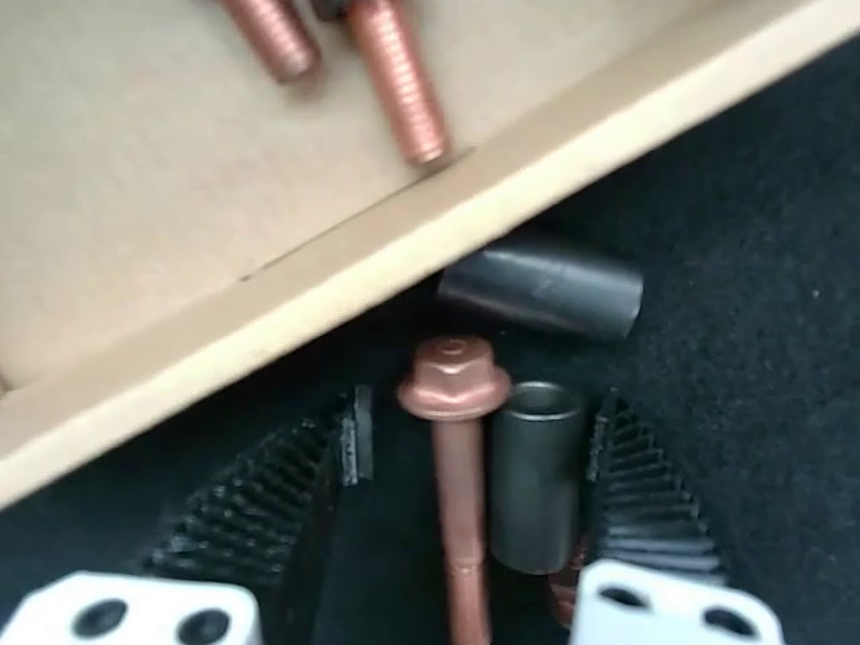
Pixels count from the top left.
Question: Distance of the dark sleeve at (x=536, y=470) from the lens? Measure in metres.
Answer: Approximately 0.114m.

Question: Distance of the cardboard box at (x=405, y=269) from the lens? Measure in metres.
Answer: Approximately 0.081m.

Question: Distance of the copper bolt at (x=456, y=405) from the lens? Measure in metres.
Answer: Approximately 0.105m.

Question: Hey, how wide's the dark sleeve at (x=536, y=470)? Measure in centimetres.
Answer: Approximately 1.8cm.

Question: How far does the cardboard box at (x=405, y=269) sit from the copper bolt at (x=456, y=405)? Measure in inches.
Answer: Approximately 1.3in.

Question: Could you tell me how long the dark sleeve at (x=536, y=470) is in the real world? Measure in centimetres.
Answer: Approximately 3.8cm.

